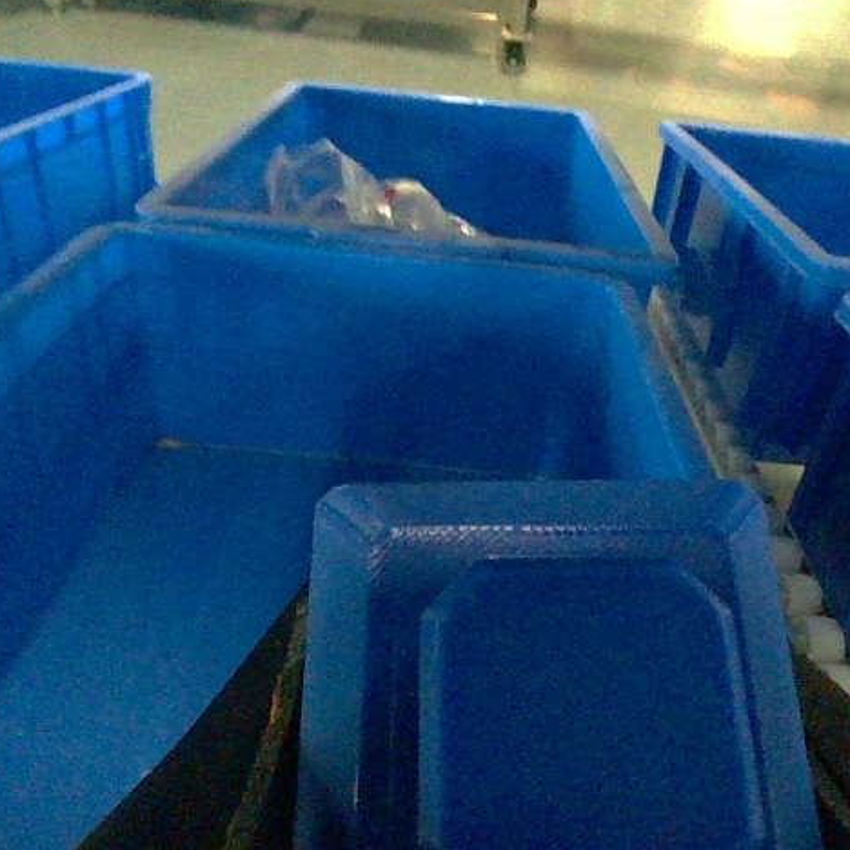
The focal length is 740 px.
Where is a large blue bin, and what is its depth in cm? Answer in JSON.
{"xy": [562, 654], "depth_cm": 6.5}
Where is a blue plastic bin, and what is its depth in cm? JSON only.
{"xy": [780, 222], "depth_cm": 54.9}
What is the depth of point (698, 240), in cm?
75.3
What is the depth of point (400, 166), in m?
0.88
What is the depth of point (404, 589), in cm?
6.6
